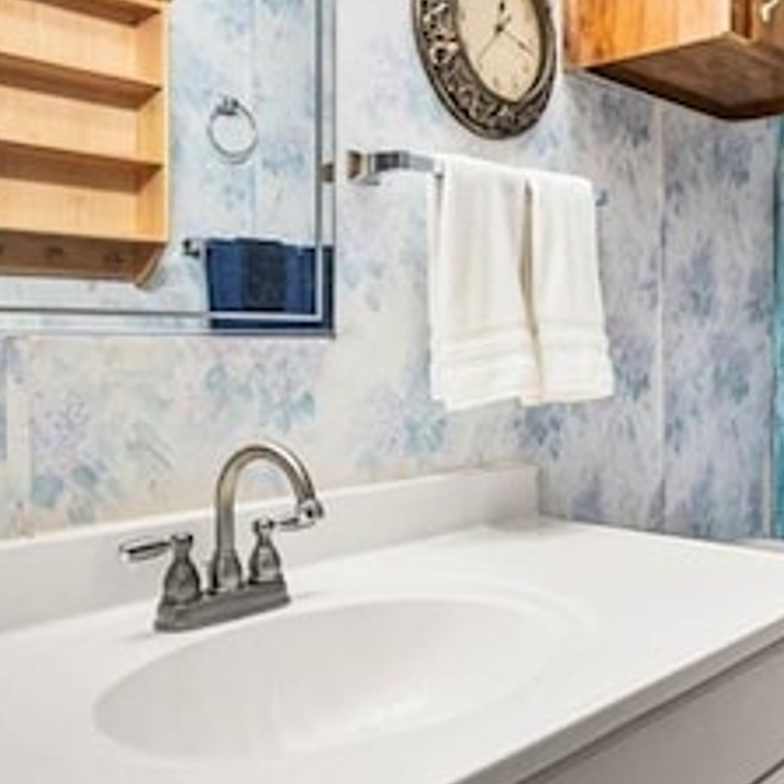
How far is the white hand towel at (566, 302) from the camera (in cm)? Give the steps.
Edges: (557, 172), (576, 404)
Actual span ≈ 30.8 cm
Span in the image = sqrt((576 - 557)^2 + (404 - 172)^2) = 233 px
Focal length ≈ 940 px
Distance = focal length * actual span / span in the image = 940 * 30.8 / 233 = 124.3 cm
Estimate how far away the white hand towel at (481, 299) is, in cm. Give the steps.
Edges: (475, 158), (483, 407)
Actual span ≈ 30.8 cm
Span in the image = sqrt((483 - 475)^2 + (407 - 158)^2) = 249 px
Distance = focal length * actual span / span in the image = 940 * 30.8 / 249 = 116.3 cm
